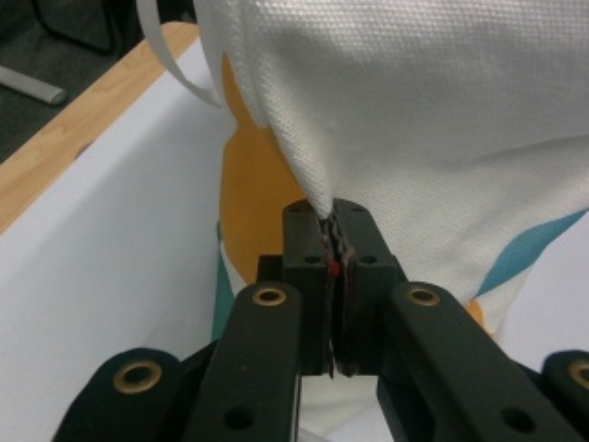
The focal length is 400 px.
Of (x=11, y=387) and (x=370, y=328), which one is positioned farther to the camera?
(x=11, y=387)

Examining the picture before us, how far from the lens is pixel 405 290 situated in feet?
0.245

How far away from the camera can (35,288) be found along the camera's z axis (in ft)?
0.956

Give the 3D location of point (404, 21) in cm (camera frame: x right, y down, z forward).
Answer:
(2.5, -4.6, 9.2)

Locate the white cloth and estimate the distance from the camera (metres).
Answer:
[448, 111], 0.119 metres

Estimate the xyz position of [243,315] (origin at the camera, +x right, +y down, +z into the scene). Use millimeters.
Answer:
(-9, 16, 67)

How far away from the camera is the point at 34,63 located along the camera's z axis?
1.508m

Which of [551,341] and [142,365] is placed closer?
[142,365]

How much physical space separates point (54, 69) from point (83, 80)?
15.3 centimetres

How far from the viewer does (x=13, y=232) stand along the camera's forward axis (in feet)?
1.048

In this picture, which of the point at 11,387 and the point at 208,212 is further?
the point at 208,212

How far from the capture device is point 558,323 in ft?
0.911

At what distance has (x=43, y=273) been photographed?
0.299 meters

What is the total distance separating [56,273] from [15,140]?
124.2cm

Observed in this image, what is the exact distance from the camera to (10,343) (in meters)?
0.268

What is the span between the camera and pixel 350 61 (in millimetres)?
87

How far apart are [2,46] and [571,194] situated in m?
2.038

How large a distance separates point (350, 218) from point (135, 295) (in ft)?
0.775
